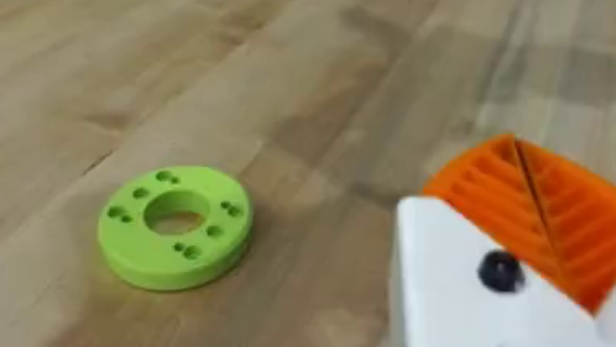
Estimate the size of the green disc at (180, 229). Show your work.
Real size ≈ 8.6 cm
Edge pixels: (98, 229), (250, 229)
Apparent size = 250 − 98 = 152 px
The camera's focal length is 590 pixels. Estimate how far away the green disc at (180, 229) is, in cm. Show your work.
Distance = focal length × real size ÷ apparent size = 590 × 8.6 ÷ 152 = 33.4 cm
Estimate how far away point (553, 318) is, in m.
0.107
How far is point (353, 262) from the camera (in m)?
0.363
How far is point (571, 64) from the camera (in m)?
0.578
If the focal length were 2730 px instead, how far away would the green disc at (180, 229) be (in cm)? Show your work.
Distance = focal length × real size ÷ apparent size = 2730 × 8.6 ÷ 152 = 154.5 cm
